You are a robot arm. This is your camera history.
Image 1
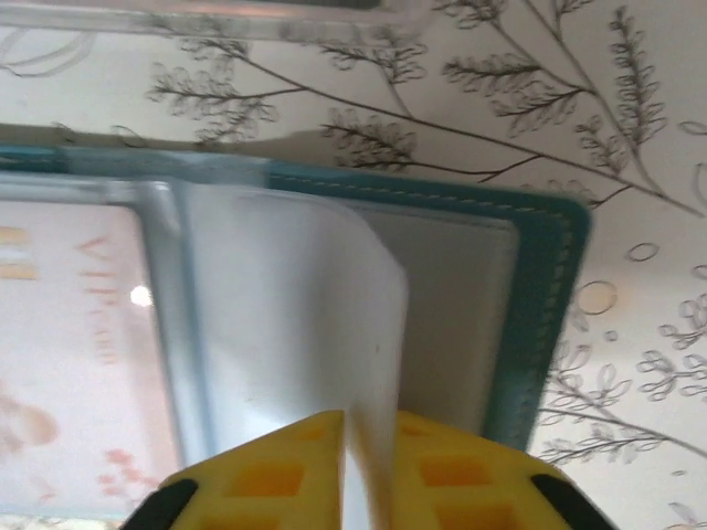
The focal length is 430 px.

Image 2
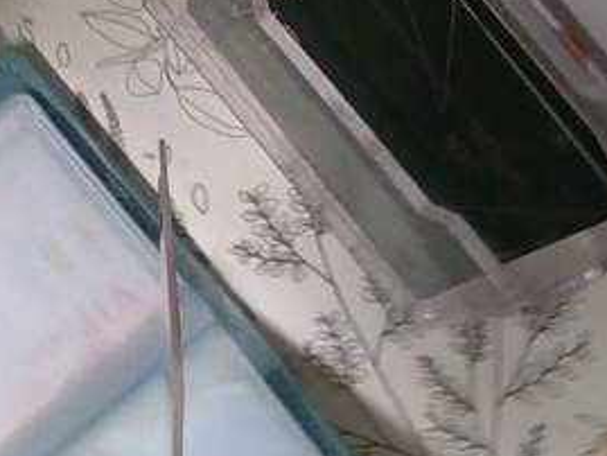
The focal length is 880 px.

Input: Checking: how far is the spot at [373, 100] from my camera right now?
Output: About 18.1cm.
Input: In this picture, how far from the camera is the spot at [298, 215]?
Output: About 21.1cm.
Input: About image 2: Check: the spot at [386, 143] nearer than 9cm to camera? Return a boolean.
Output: False
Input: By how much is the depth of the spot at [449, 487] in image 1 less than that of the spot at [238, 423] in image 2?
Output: 14.6cm.
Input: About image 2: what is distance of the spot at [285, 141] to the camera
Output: About 20.9cm.
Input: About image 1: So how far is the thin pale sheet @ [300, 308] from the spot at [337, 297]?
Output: About 0.9cm.
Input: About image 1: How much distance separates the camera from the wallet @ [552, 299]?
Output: About 9.6cm.
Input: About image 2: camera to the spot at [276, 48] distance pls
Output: About 20.5cm.
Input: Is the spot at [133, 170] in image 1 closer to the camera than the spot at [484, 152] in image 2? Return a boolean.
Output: True
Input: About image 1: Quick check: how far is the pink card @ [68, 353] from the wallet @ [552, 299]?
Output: About 11.3cm.
